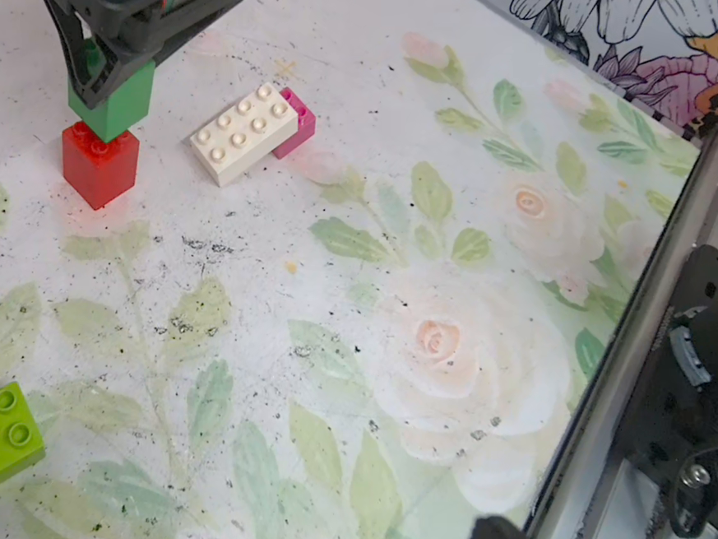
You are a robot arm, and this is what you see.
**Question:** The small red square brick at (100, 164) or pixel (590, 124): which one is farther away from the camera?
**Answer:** Probably pixel (590, 124).

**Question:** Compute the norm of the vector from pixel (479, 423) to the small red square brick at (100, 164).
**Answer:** ~0.244 m

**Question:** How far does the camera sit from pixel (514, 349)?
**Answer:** It's about 0.370 m away.

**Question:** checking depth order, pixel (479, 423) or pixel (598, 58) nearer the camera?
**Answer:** Pixel (479, 423) is nearer the lens.

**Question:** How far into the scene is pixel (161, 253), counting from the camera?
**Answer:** 0.301 m, roughly.

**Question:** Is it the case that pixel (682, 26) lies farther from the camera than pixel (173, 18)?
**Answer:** yes

